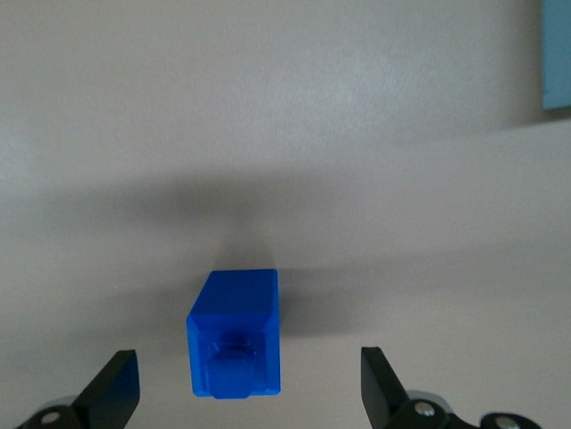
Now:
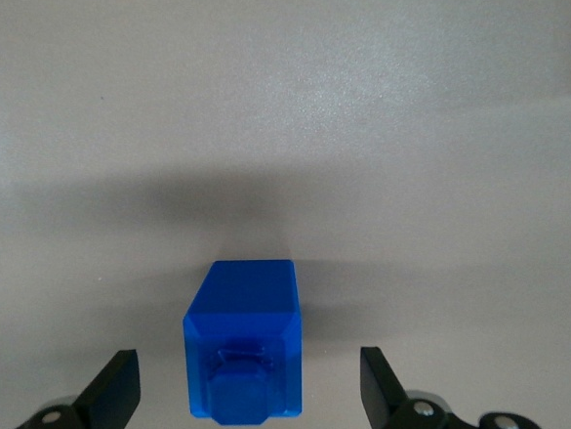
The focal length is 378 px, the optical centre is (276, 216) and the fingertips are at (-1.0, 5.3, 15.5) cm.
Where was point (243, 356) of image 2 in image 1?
[232, 346]
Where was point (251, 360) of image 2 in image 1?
[239, 349]
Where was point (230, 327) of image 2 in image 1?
[223, 325]
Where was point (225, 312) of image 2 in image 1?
[219, 313]
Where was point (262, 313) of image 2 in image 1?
[247, 313]
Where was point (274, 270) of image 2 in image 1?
[261, 277]
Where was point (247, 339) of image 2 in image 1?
[236, 334]
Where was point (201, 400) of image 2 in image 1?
[201, 382]
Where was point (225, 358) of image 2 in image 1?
[219, 348]
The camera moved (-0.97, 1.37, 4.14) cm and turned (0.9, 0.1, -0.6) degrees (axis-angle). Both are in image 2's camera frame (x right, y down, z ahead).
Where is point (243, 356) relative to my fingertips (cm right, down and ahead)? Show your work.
Match in image 1: (232, 346)
Lens distortion: small
Without the rotation = (232, 346) rotated by (-0.9, -0.1, 0.6) degrees = (230, 352)
Disparity in x = 230 - 243 = -13 px
Pixels from centre = 230 - 276 = -46 px
Depth = (focal length * move right - pixels from centre * move ahead) / disparity = (378 * (-0.97) - (-46) * 4.14) / (-13) = (-366.66 - (-190.44)) / (-13) = -176.22 / (-13) = 13.6 cm
Right of the camera = (x - centre x) * depth / focal length = (243 - 276) * 13.6 / 378 = -1.2 cm
Down from the camera = (y - centre y) * depth / focal length = (356 - 216) * 13.6 / 378 = 5.0 cm
Offset = (right, down, depth) - fingertips = (-1.2, 5.0, 13.6) - (-1.0, 5.3, 15.5) = (-0.2, -0.3, -1.9) cm
Between the fingers? yes
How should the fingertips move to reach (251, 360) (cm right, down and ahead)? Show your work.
Match in image 1: (239, 349)
Lens distortion: small
Without the rotation = (239, 349) rotated by (-0.9, -0.1, 0.6) degrees = (237, 355)
Disparity in x = 237 - 251 = -14 px
Pixels from centre = 237 - 276 = -39 px
Depth = (focal length * move right - pixels from centre * move ahead) / disparity = (378 * (-0.97) - (-39) * 4.14) / (-14) = (-366.66 - (-161.46)) / (-14) = -205.2 / (-14) = 14.7 cm
Right of the camera = (x - centre x) * depth / focal length = (251 - 276) * 14.7 / 378 = -1.0 cm
Down from the camera = (y - centre y) * depth / focal length = (360 - 216) * 14.7 / 378 = 5.6 cm
Offset = (right, down, depth) - fingertips = (-1.0, 5.6, 14.7) - (-1.0, 5.3, 15.5) = (0.0, 0.3, -0.8) cm
Between the fingers? yes
